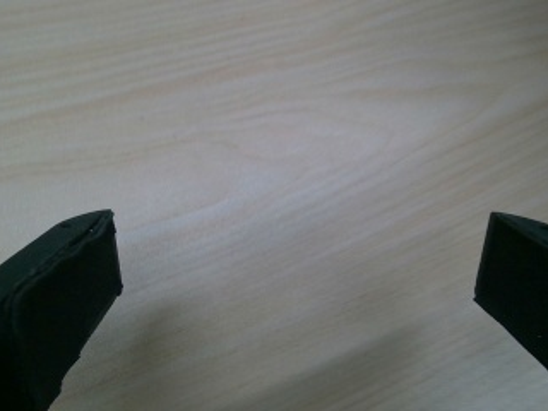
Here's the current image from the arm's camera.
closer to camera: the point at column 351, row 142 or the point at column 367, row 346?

the point at column 367, row 346

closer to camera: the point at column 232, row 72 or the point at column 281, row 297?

the point at column 281, row 297

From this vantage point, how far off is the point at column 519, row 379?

4.3 inches

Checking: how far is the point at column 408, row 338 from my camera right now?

4.4 inches

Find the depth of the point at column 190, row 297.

4.4 inches

